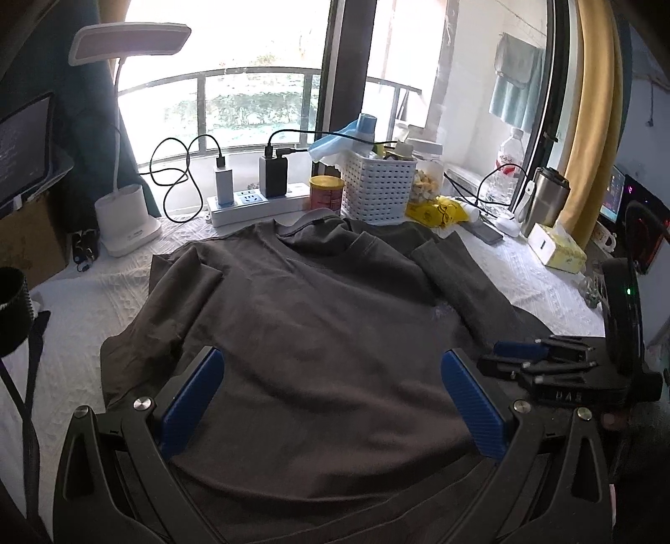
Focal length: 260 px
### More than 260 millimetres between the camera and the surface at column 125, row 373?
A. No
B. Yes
A

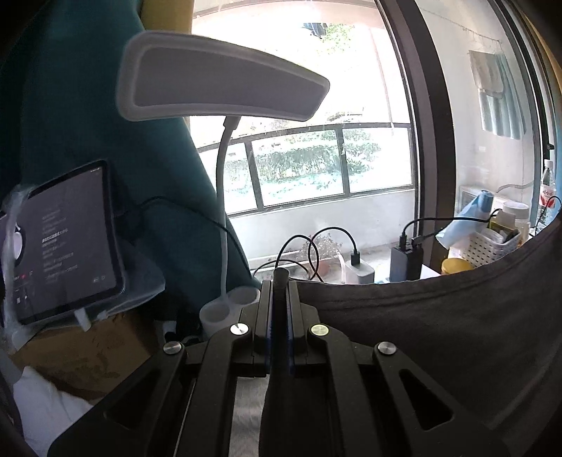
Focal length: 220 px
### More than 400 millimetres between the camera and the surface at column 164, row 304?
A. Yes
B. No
B

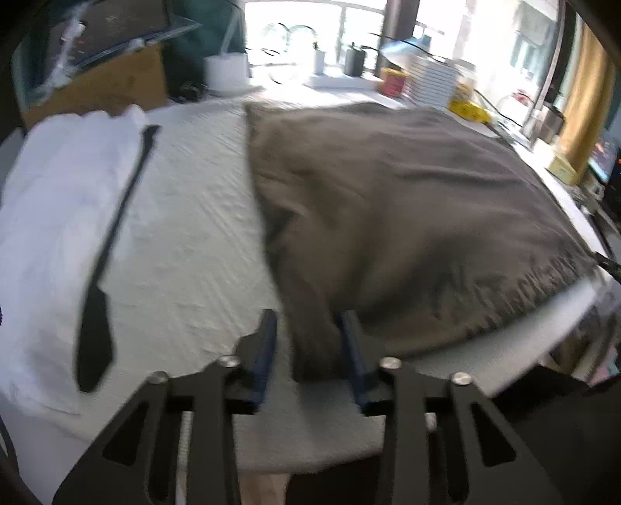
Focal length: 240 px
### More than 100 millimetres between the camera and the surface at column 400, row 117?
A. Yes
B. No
A

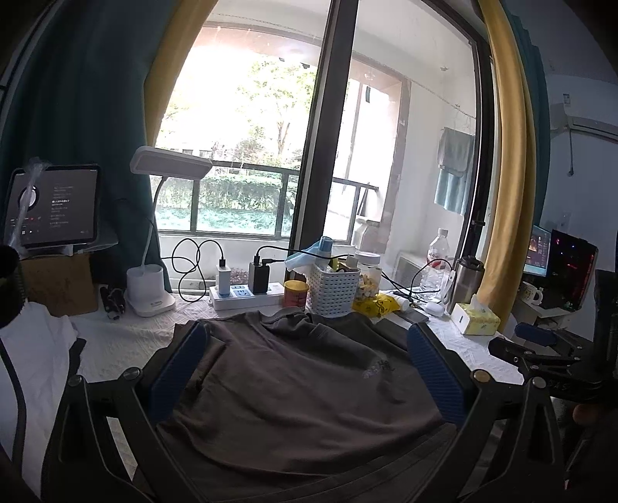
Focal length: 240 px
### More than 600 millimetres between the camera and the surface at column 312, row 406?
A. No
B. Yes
A

